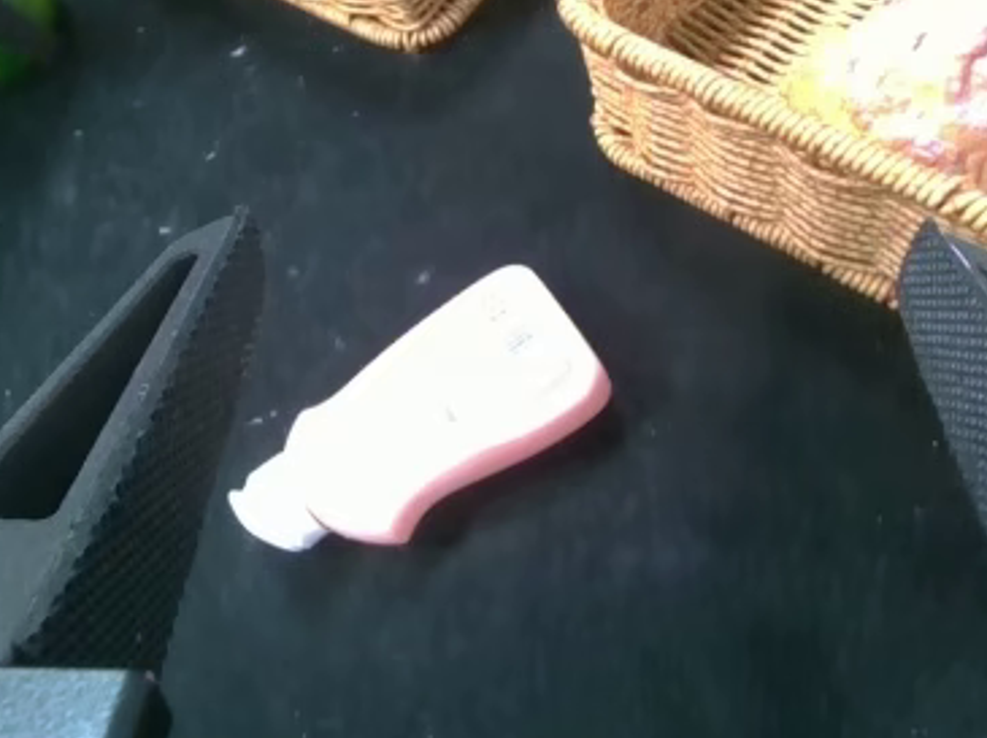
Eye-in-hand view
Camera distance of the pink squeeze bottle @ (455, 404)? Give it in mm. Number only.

254

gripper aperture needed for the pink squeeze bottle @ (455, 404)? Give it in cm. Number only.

4.7

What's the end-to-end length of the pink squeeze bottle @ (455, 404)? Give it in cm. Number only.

11.1

